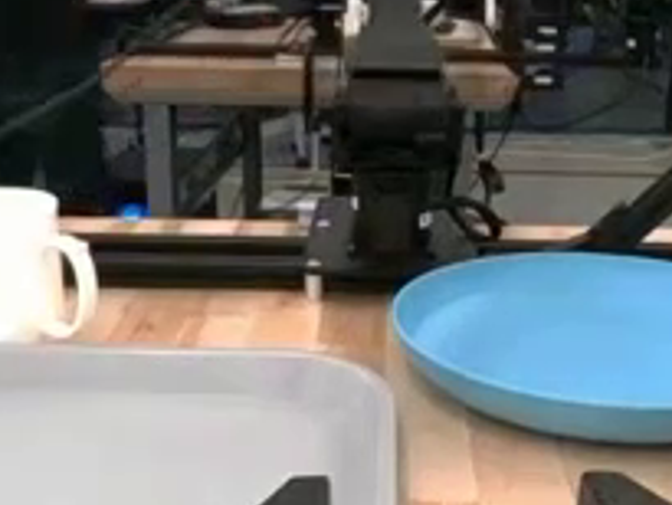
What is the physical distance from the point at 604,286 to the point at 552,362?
109 mm

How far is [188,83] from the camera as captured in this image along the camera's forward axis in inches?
82.36

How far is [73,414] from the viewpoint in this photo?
23.61 inches

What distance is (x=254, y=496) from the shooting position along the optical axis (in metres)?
0.510

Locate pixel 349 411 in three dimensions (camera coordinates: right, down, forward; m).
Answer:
(0.008, 0.090, 0.592)

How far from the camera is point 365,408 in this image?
582 millimetres

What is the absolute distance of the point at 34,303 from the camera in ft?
2.271

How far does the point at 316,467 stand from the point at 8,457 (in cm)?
16.0

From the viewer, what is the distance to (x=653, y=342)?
68.4cm

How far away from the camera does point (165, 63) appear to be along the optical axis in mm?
2129

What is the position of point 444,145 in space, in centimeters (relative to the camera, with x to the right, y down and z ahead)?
(7.6, -7.3, 74.7)

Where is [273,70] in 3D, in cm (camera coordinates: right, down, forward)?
(-11.7, -34.3, 206.3)

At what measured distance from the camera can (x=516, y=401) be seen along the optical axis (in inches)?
22.28

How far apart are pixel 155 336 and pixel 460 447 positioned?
9.80 inches

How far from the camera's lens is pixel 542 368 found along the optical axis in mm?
651
